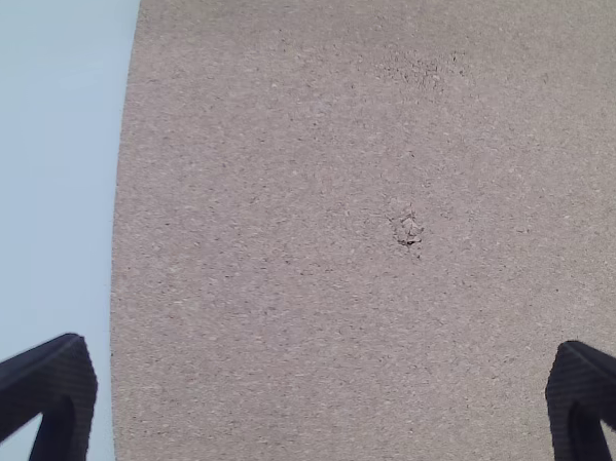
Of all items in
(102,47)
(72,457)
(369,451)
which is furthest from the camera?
(102,47)

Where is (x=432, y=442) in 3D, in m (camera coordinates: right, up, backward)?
(0.051, -0.087, -0.215)

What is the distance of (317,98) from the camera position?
0.232 m

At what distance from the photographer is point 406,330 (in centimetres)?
22.1

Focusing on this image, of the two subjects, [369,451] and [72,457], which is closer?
[72,457]

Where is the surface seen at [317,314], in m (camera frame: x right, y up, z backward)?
(0.004, -0.033, -0.220)

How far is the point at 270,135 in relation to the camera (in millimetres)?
229

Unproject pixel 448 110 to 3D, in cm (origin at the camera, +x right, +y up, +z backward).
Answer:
(6.0, 5.2, -23.4)

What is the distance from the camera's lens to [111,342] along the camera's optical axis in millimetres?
216

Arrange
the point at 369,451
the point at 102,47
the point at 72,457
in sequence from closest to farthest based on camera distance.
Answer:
the point at 72,457 → the point at 369,451 → the point at 102,47

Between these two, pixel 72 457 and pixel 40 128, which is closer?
pixel 72 457

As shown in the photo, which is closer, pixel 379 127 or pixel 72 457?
pixel 72 457

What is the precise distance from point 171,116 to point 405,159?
10.0 centimetres

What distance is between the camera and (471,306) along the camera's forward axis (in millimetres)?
223

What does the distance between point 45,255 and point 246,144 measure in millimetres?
100

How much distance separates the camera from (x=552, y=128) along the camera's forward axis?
0.235 m

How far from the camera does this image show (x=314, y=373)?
0.711ft

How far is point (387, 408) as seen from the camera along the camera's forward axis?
21.6 centimetres

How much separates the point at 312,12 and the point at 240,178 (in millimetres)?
82

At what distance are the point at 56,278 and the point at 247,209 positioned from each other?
0.291 feet

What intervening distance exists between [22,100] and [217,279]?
0.130 m

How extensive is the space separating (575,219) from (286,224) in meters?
0.128

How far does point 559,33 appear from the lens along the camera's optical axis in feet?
0.795
